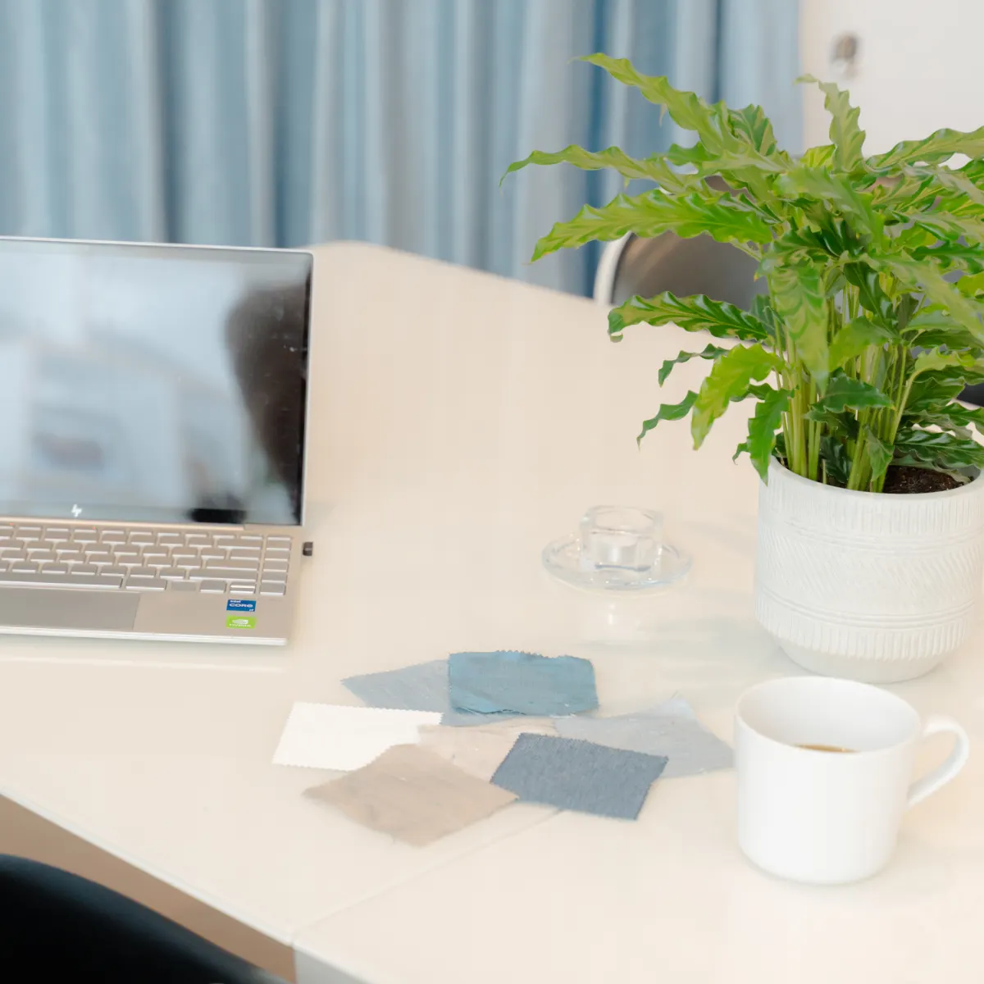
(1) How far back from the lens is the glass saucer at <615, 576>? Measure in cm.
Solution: 127 cm
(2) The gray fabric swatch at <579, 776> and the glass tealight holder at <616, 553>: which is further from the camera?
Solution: the glass tealight holder
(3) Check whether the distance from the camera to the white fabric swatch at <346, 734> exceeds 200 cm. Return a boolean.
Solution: false
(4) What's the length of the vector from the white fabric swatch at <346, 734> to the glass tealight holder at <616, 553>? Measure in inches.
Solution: 10 in
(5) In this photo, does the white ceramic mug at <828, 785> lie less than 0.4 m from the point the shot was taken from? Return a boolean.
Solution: false
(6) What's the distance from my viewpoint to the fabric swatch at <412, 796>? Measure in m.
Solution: 1.03 m
